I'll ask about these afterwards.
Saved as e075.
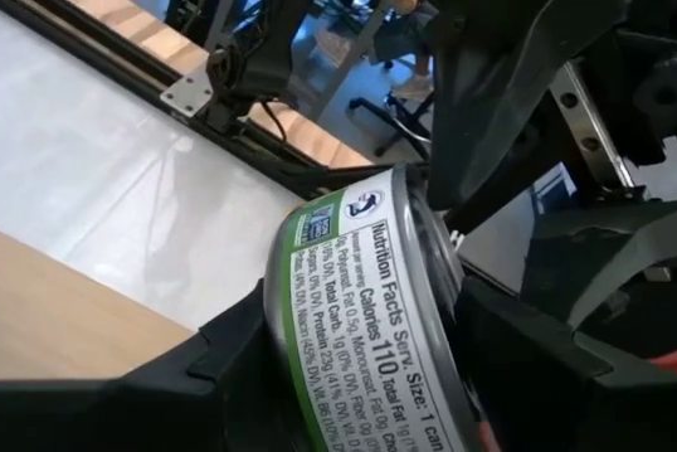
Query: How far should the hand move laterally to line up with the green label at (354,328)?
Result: left: 0.006 meters
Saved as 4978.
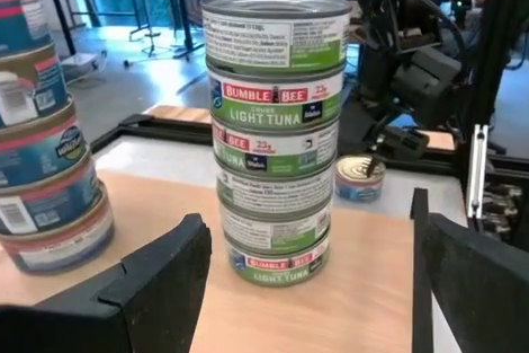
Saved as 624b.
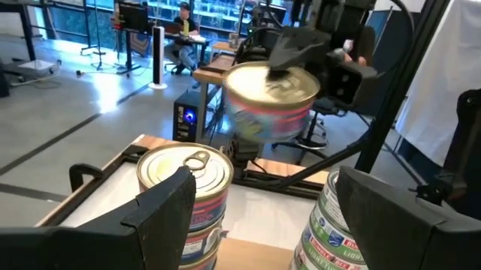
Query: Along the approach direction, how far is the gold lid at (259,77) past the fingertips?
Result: ~0.142 meters
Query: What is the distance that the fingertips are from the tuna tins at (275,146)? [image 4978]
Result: ~0.107 meters
